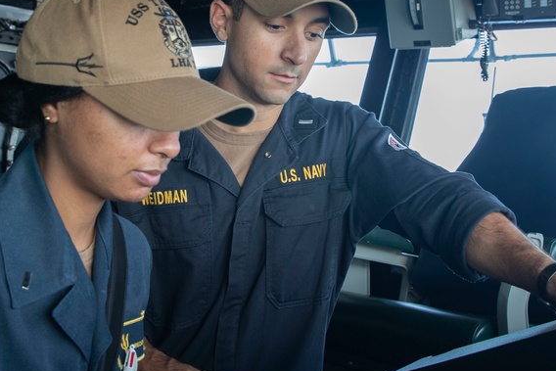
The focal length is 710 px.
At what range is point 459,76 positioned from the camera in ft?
13.6

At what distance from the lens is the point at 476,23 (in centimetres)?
375

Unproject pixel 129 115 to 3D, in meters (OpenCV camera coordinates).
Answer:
(-0.22, -0.10, 1.05)

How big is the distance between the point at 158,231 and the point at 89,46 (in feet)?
2.31

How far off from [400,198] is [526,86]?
63.4 inches

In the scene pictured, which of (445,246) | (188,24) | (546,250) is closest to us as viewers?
(445,246)

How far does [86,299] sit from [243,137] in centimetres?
73

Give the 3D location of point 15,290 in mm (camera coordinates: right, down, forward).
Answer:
(-373, 148, 998)

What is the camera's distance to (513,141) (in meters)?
2.93

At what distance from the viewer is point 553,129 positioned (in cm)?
281

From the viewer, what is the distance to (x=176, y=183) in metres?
1.68

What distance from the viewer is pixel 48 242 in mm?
1075

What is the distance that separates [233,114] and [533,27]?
9.89 ft

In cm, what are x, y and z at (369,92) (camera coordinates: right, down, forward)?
(55, -56, 432)

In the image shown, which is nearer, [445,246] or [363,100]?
[445,246]

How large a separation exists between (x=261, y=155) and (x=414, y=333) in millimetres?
1112

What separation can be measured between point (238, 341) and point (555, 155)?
1.68 meters

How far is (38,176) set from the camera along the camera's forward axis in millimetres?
1110

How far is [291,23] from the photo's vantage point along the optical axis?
65.7 inches

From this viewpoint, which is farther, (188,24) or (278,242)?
(188,24)

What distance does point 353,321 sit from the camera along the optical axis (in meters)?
2.68

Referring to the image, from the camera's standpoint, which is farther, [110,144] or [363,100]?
[363,100]

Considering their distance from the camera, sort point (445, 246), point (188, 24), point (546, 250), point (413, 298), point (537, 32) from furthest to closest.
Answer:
point (188, 24), point (537, 32), point (413, 298), point (546, 250), point (445, 246)
